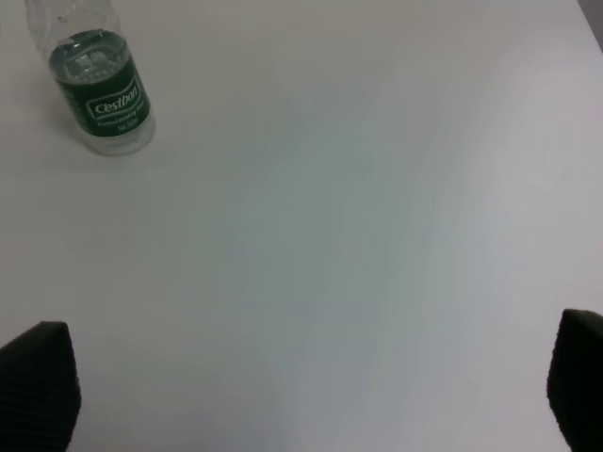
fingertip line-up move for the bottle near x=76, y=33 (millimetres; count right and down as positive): (-142, -51)
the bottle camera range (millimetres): 356
